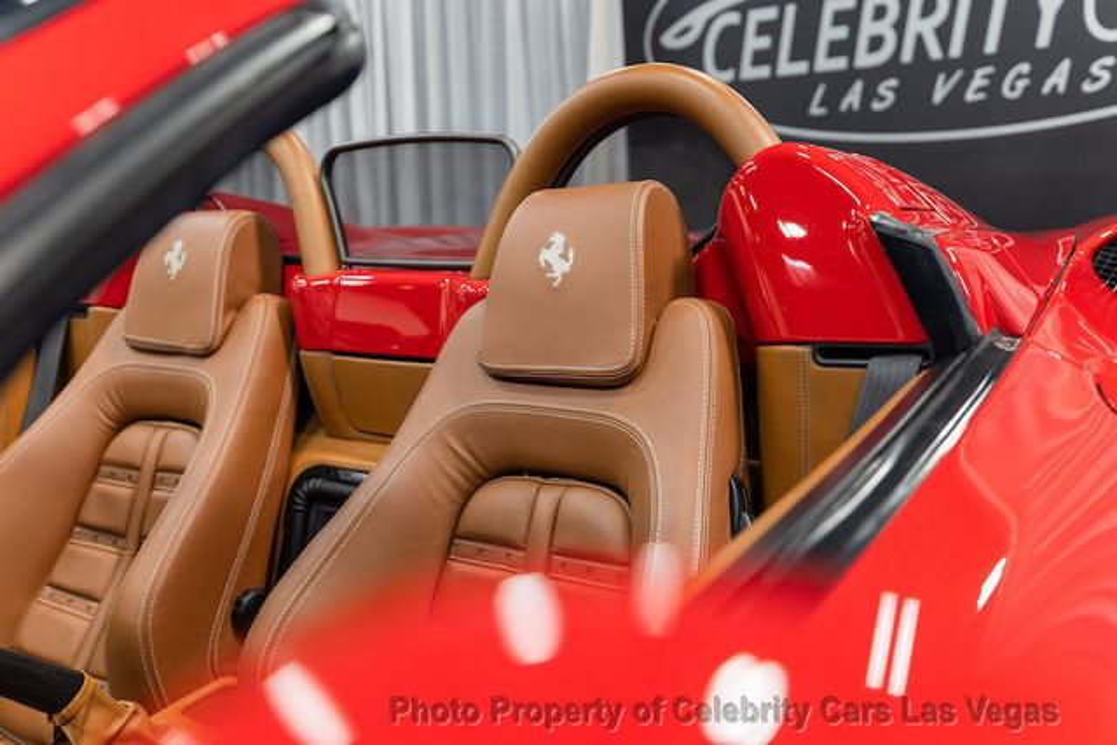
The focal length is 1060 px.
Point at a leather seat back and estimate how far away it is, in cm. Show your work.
Pixel: (545, 430)
Opposite edges: (262, 677), (688, 255)
Size in the image = √((688 − 262)² + (677 − 255)²) = 600 px
Actual size ≈ 73.0 cm
Depth = focal length × actual size / size in the image = 1060 × 73.0 / 600 = 129.0 cm
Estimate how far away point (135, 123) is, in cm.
59.8
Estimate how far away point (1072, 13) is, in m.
1.848
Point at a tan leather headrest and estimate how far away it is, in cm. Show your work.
Pixel: (583, 283)
Opposite edges: (501, 377), (665, 187)
Size in the image = √((665 − 501)² + (377 − 187)²) = 251 px
Actual size ≈ 30.6 cm
Depth = focal length × actual size / size in the image = 1060 × 30.6 / 251 = 129.2 cm
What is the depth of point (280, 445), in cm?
168.5
